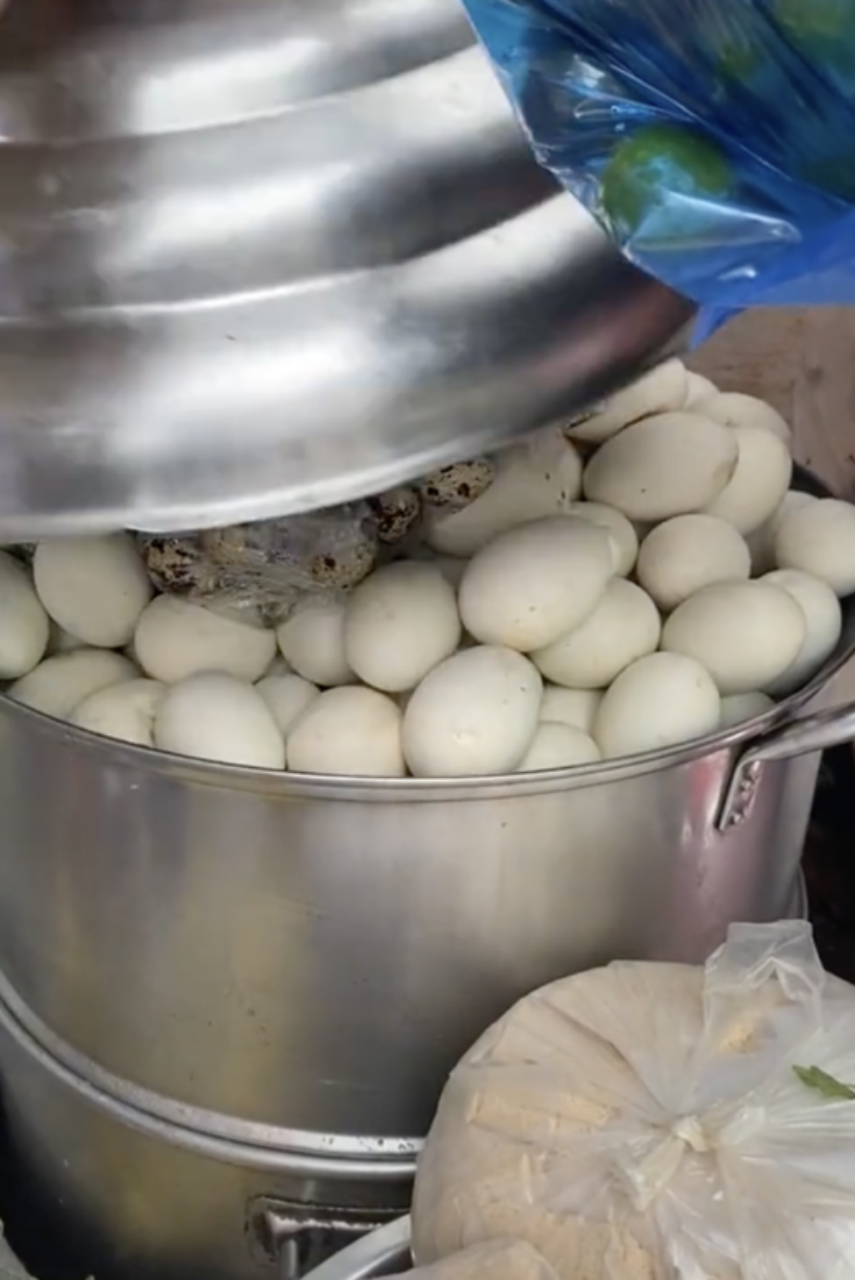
Prompt: Please estimate how far the brown speckled egg at (457,484) lies from the white duck egg at (512,494). A rough figure will do. Don't use digits.
Response: Three centimetres

Prompt: Please estimate the real-world length of the white duck egg at (512,494), taking its longest visible dimension. A rough figure will do. Don't use digits.
Response: Seven centimetres

